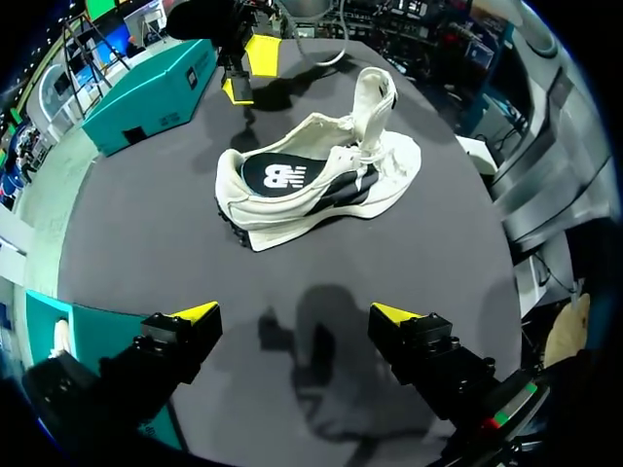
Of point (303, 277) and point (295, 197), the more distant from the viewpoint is point (303, 277).
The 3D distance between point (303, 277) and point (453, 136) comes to 46.5 cm.
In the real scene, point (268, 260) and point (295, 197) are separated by 9.8 cm, point to point.
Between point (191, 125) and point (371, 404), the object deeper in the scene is point (191, 125).
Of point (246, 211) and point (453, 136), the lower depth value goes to point (246, 211).
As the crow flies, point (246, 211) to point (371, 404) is 26.8 cm.
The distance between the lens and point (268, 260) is 24.8 cm.
